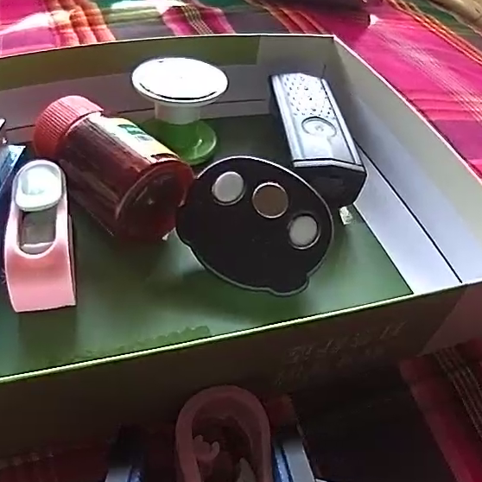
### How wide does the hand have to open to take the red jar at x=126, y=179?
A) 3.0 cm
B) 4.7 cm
A)

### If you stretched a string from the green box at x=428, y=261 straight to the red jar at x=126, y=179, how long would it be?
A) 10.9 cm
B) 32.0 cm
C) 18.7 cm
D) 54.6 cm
A)

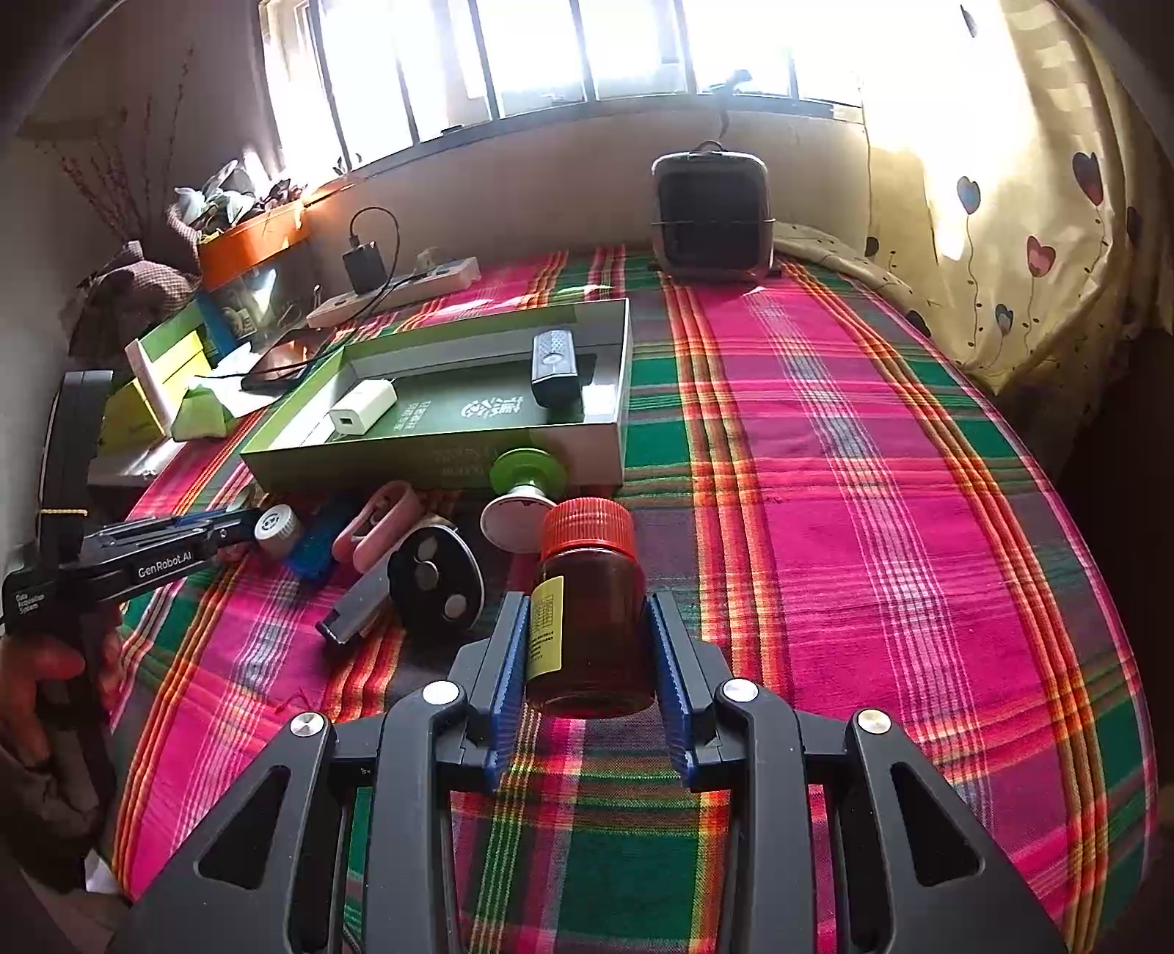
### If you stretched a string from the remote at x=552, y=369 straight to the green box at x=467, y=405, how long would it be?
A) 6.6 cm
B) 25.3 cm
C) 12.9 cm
A)

